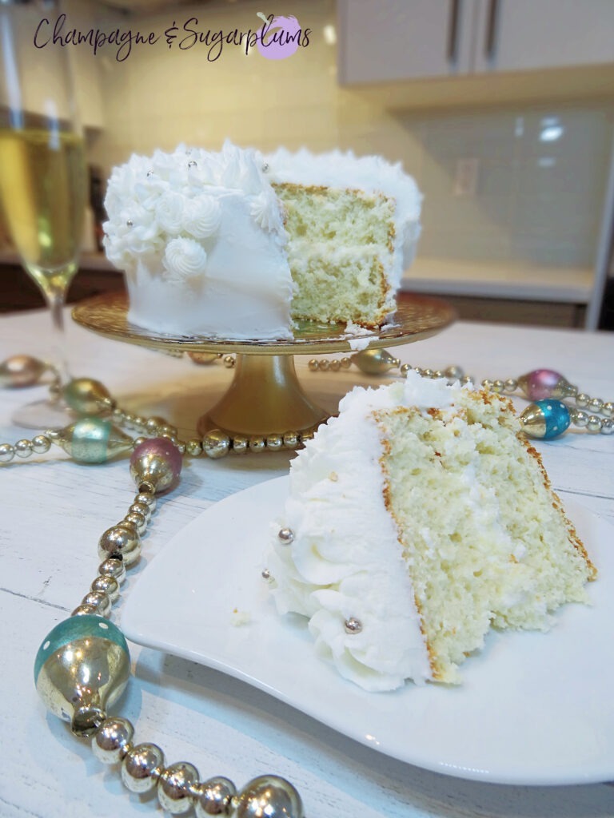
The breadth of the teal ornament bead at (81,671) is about 3 centimetres.
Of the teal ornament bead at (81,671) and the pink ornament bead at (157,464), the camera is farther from the pink ornament bead.
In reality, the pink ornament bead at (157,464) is 3 centimetres wide.
